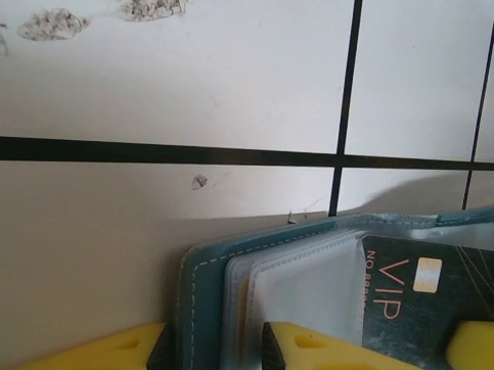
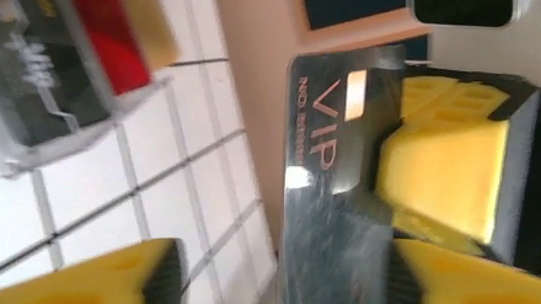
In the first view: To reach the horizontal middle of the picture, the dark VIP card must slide left.
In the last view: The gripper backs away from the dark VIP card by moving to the right.
